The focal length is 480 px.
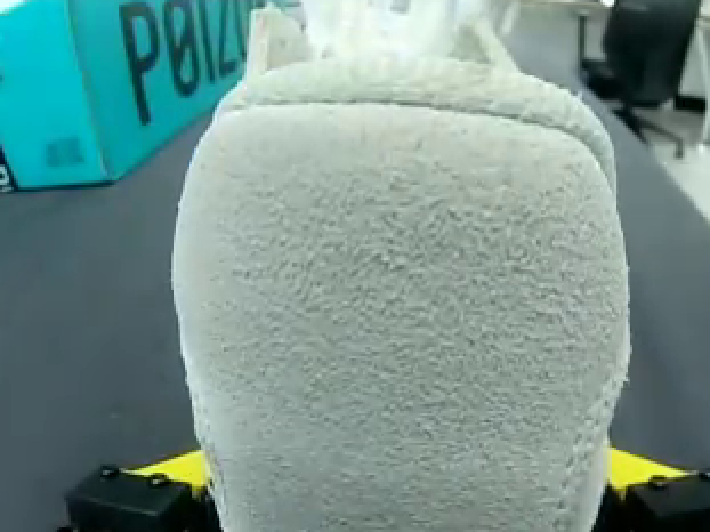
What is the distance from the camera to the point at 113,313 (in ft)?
0.682

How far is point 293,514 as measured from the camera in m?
0.067

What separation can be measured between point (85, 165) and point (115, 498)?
1.078 ft

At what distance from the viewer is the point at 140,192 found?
31.8 centimetres

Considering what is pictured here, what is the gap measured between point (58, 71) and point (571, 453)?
1.230 feet

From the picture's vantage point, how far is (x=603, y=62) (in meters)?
1.966

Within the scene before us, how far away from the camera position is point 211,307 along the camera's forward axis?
6.5 centimetres

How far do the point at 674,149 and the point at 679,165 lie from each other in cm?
18.8

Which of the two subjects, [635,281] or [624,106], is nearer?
[635,281]

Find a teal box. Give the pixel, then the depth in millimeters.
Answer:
(101, 60), 300 millimeters

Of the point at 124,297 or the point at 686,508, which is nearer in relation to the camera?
the point at 686,508

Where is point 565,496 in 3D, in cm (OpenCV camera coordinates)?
(3.0, 3.5, 6.1)

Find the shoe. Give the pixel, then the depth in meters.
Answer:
(400, 320), 0.059 meters

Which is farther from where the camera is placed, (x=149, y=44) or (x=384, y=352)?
(x=149, y=44)

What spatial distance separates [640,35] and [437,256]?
88.47 inches

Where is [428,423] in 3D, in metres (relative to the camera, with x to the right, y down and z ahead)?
(0.009, 0.021, 0.061)

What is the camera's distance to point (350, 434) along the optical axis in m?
0.063

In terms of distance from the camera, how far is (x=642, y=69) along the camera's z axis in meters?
1.759

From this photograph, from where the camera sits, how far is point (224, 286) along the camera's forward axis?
63mm
